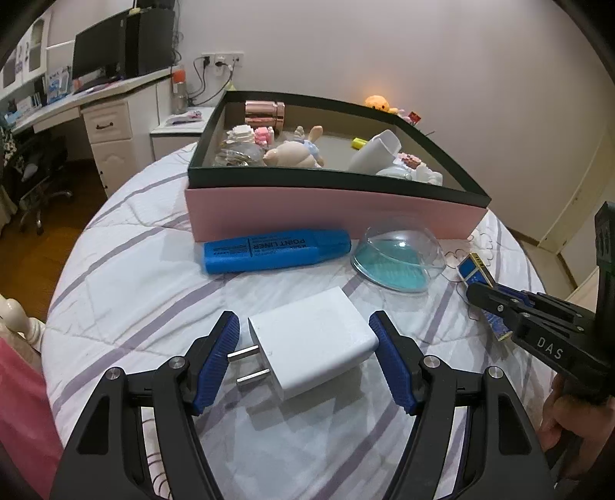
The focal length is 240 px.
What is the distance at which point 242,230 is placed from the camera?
158 millimetres

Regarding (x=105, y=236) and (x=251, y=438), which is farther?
(x=105, y=236)

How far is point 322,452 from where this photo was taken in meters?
0.08

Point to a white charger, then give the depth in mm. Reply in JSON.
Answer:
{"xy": [311, 342], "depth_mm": 95}

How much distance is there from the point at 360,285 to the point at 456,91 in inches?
61.53

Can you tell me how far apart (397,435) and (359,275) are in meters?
0.11

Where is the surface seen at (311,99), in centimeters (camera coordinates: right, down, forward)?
(1.5, -22.2, 29.0)

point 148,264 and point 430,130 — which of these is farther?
point 430,130

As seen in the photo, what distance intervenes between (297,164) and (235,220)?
71mm

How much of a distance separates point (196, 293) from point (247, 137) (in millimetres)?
170

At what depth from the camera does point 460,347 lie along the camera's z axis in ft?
0.44

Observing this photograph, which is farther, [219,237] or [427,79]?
[427,79]

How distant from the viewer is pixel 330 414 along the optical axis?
9.9 cm

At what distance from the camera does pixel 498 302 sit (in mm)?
126

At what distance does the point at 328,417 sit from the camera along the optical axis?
9.8 cm

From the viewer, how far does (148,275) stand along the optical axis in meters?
0.13

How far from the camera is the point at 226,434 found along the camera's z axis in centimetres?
8.3

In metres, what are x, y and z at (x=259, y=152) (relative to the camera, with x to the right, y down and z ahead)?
(-0.039, -0.094, 0.206)
